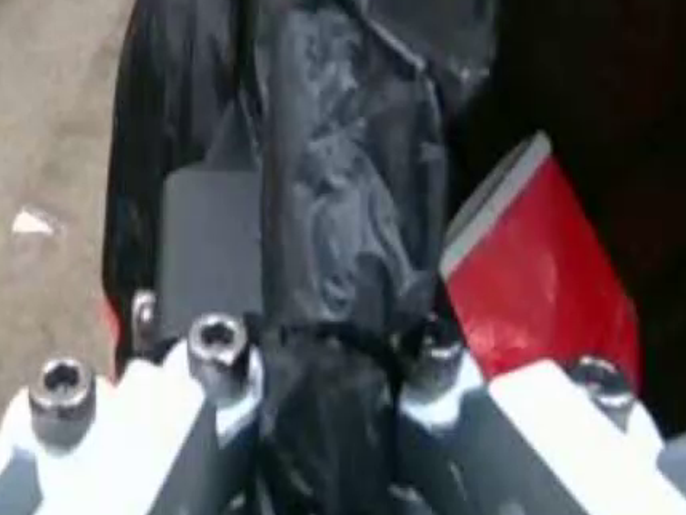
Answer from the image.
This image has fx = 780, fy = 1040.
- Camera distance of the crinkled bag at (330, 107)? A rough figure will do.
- Approximately 0.10 m.
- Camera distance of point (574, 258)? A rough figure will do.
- Approximately 0.30 m.
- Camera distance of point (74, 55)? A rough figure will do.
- Approximately 0.85 m.
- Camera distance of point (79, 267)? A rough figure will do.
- Approximately 0.68 m.
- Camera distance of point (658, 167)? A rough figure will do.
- Approximately 0.29 m.
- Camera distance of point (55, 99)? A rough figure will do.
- Approximately 0.79 m.
